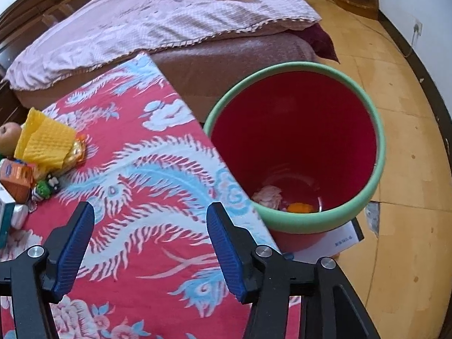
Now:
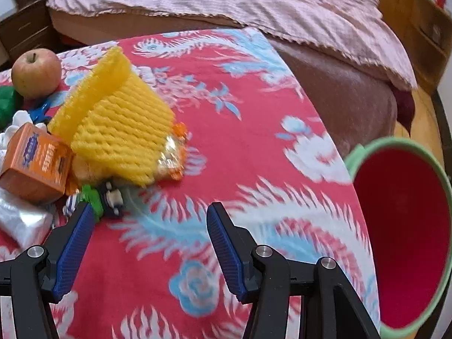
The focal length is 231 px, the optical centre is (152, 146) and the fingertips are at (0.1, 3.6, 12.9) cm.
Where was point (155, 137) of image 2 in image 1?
[64, 144]
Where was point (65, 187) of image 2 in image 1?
[30, 185]
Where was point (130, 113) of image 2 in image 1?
[47, 135]
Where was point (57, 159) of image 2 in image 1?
[23, 172]
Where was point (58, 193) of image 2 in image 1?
[27, 188]
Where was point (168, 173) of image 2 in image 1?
[76, 159]
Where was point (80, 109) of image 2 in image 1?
[24, 141]
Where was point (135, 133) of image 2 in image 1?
[51, 144]
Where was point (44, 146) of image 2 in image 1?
[15, 168]
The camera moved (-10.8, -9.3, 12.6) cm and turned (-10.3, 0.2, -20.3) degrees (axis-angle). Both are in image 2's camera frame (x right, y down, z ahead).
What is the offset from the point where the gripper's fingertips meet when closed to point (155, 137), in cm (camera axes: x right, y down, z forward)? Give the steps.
Match in image 1: (64, 144)
Lens distortion: too large to triangulate
Depth by eye ≈ 17.1 cm
Right of the camera = (x - centre x) × depth / focal length = (155 - 152) × 17.1 / 231 = 0.2 cm
Down from the camera = (y - centre y) × depth / focal length = (137 - 146) × 17.1 / 231 = -0.7 cm
Offset = (right, down, depth) - fingertips = (0.2, -0.7, 17.1) - (0.1, 3.6, 12.9) = (0.1, -4.3, 4.2) cm
Would the fingertips close on that exact spot? no
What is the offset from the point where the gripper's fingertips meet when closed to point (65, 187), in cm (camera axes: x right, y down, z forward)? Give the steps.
Match in image 1: (30, 185)
Lens distortion: significant, but it mostly cancels in the depth
With the camera's turn undone = (30, 185) rotated by (10.3, -0.2, 20.3) degrees = (30, 99)
Shift in y = 99 - 187 = -88 px
Pixels from centre = 99 - 146 = -47 px
Depth = (focal length × move down - pixels from centre × move ahead) / shift = (231 × (-9.3) - (-47) × 12.6) / (-88) = (-2148.3 - (-592.2)) / (-88) = -1556.1 / (-88) = 17.7 cm
Right of the camera ≈ -7.1 cm
Down from the camera ≈ 3.3 cm
Offset = (right, down, depth) - fingertips = (-7.1, 3.3, 17.7) - (0.1, 3.6, 12.9) = (-7.2, -0.3, 4.8) cm
Would the fingertips close on that exact spot? no
